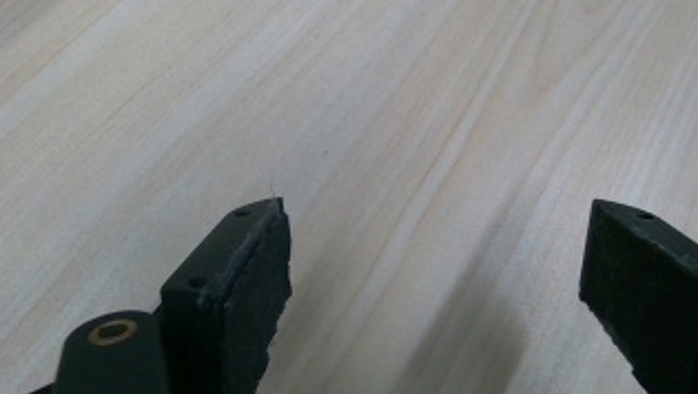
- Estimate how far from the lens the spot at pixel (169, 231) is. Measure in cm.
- Around 12.6 cm.
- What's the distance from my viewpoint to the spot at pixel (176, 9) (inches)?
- About 5.9 in.
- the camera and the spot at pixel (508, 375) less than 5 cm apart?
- no
